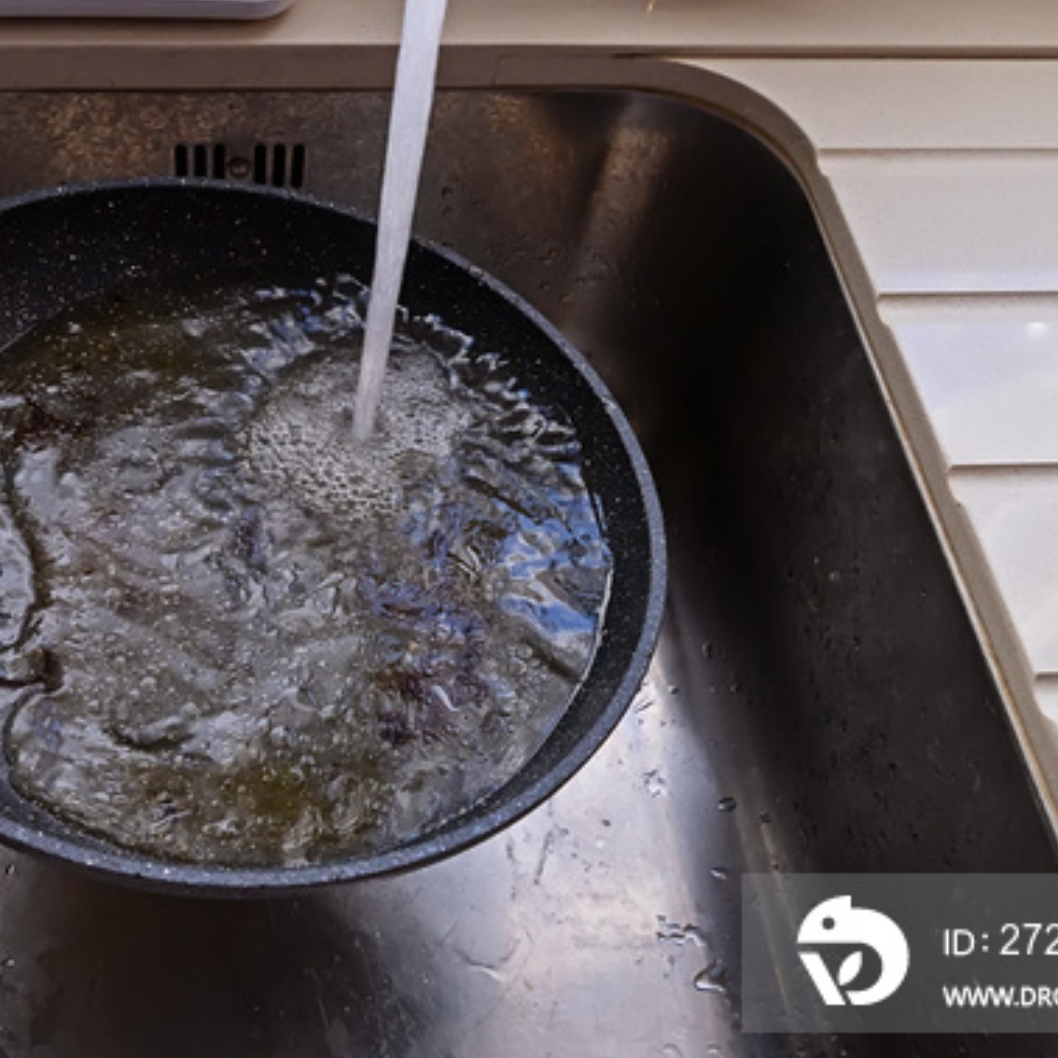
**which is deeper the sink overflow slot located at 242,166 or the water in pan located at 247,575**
sink overflow slot

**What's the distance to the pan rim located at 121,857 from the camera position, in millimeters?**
423

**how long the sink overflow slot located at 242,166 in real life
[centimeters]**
4.9

